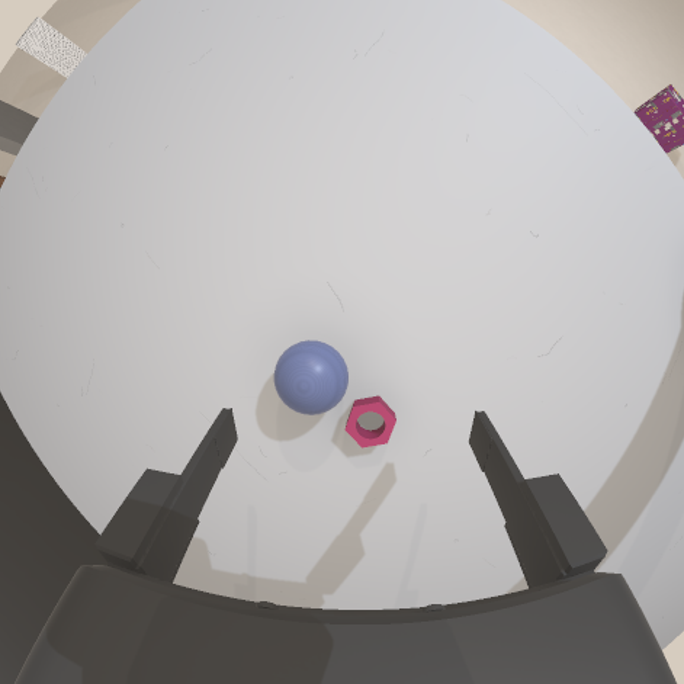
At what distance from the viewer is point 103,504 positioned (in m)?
0.231

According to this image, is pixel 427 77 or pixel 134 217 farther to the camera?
pixel 134 217

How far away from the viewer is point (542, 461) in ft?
0.616

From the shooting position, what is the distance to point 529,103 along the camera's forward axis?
16.0cm

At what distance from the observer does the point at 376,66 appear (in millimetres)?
168

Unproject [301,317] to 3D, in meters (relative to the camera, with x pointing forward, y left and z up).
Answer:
(0.192, 0.024, 0.014)

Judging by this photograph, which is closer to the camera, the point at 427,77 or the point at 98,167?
the point at 427,77

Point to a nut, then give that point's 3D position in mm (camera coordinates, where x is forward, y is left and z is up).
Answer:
(371, 434), at (188, -17, -55)

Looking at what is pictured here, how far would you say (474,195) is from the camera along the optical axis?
17.4 centimetres

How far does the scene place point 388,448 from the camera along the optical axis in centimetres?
19.6

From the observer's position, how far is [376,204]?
18.0 cm

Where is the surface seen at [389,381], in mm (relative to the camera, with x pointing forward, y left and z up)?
(191, -28, -23)

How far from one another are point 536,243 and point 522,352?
2.69 inches

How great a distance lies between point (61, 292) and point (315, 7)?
1.030 feet

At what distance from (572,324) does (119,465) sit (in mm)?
357

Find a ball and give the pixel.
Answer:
(311, 378)

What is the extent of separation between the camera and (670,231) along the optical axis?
157mm

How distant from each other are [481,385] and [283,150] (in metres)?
0.190
